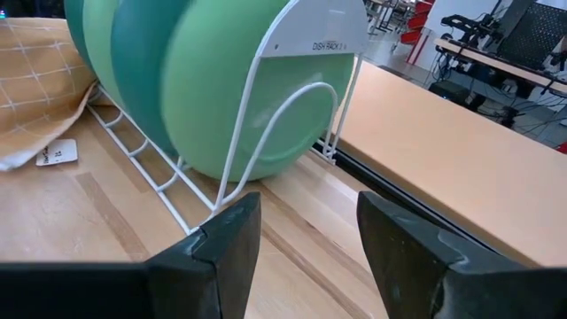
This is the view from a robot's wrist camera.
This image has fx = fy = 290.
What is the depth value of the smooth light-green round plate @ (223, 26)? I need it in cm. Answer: 20.8
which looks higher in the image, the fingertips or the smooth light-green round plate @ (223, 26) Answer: the smooth light-green round plate @ (223, 26)
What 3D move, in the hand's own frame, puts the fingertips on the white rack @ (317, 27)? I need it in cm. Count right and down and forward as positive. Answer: (1.8, -7.3, 16.8)
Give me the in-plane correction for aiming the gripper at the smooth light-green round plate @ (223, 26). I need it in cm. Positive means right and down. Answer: (-5.4, -7.2)
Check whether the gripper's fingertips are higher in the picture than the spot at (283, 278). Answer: yes
